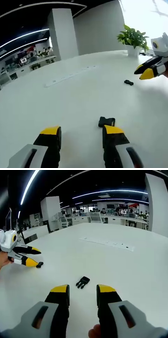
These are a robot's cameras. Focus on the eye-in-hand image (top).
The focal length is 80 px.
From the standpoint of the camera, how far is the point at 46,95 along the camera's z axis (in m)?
0.24

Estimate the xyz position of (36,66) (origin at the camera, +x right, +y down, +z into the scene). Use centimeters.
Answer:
(-243.5, -94.7, 349.5)

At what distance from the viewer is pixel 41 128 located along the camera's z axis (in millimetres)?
126

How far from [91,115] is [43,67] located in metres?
0.72

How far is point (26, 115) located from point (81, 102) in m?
0.16

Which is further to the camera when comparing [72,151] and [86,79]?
[86,79]

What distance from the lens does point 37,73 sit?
1.739ft

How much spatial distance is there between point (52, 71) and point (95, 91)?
1.174ft

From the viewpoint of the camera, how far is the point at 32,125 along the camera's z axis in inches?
5.24

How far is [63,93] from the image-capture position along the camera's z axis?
23.5 centimetres

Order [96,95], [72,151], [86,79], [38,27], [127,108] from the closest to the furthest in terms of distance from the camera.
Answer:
[72,151] < [127,108] < [96,95] < [86,79] < [38,27]

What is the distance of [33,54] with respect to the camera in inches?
156.62

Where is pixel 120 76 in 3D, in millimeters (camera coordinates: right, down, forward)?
(148, -34, 297)

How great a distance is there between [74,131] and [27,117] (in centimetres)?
12.9

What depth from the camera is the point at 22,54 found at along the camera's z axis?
3526 mm

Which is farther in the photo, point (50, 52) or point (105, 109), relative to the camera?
point (50, 52)

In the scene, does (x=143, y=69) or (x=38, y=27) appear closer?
(x=143, y=69)

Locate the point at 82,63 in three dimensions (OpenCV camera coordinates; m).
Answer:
(-0.011, -0.143, 0.545)

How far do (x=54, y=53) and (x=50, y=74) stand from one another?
2.65 metres

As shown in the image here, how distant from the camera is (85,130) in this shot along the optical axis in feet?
0.40

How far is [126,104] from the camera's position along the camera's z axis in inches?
6.31

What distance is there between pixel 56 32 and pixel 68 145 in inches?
107.91

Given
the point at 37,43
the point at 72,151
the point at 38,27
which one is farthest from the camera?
the point at 37,43
